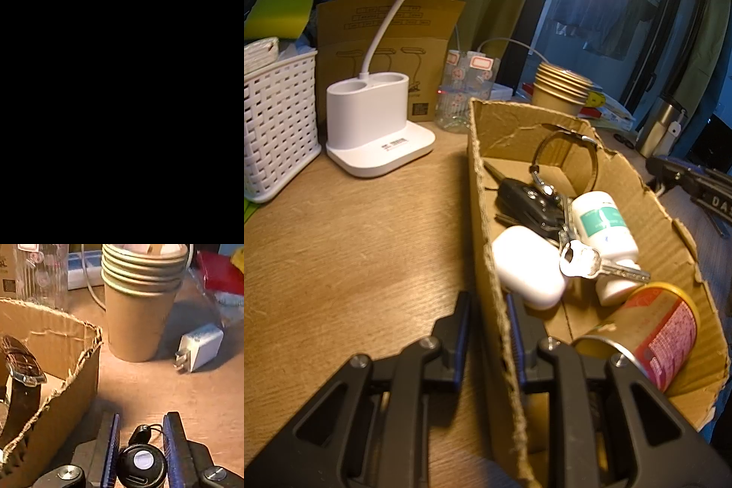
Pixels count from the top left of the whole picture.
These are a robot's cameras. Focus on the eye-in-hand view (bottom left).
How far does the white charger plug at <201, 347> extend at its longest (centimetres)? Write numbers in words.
six centimetres

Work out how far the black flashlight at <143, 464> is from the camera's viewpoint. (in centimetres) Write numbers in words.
ten centimetres

